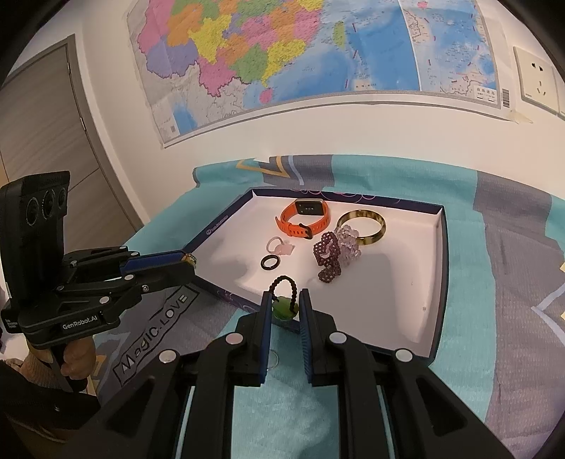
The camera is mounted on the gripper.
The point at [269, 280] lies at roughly 23.3 centimeters from the camera.
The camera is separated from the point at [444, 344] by 12.6 centimeters.
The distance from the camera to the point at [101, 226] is 100.7 centimeters.
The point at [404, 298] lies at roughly 17.1 centimeters from the camera.
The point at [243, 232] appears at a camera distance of 31.9 centimeters.
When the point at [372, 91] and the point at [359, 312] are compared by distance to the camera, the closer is the point at [359, 312].
